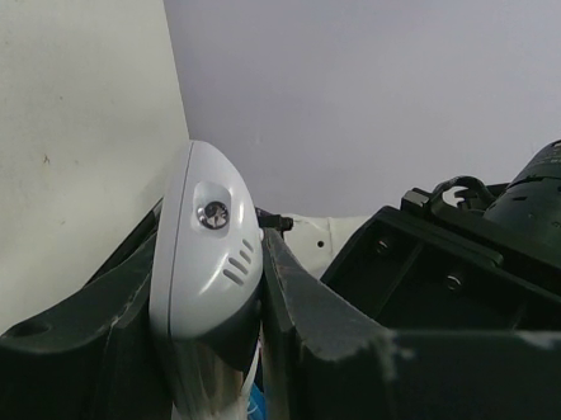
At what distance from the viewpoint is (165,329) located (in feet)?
0.289

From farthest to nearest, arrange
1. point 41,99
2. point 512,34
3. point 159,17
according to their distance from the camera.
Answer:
point 512,34 > point 159,17 > point 41,99

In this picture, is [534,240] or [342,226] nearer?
[534,240]

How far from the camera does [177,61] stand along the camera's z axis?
30.04 inches

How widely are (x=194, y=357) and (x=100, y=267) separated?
0.363 m

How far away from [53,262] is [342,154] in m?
0.531

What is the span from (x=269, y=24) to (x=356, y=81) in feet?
0.515

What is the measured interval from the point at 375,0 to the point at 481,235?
0.620m

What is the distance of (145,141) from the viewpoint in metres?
0.572

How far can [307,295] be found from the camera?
0.094 meters

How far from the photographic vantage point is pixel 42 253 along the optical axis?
33.8cm

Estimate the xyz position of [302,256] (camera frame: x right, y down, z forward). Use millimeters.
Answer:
(21, 46, 501)

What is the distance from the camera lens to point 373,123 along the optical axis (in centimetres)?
78.0

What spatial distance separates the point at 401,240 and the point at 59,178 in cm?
27.7

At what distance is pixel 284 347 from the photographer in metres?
0.068

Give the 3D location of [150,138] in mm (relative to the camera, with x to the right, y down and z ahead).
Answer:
(-159, -87, 594)

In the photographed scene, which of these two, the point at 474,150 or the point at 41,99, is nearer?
the point at 41,99

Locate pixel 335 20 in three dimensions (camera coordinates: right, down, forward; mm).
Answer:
(82, -282, 735)

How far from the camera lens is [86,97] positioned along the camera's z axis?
1.407 ft

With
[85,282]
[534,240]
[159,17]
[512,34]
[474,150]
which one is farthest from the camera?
[474,150]

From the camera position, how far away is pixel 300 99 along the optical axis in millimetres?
774

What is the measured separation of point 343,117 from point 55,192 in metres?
0.512

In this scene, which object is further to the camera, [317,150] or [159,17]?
[317,150]
